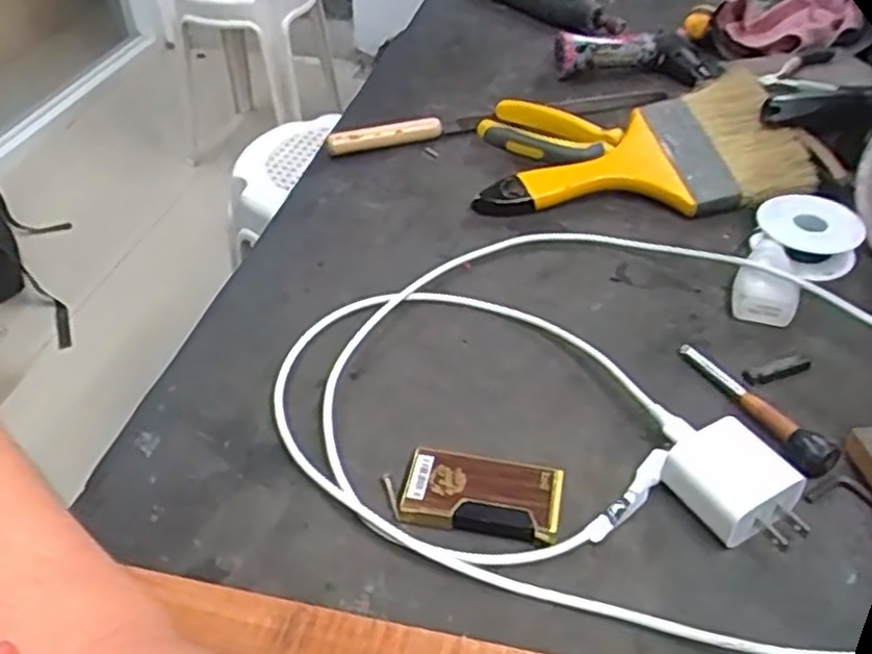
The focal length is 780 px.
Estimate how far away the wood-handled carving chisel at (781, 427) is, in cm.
39.3
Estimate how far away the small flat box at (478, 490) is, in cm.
35.0
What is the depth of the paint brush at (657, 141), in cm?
53.8
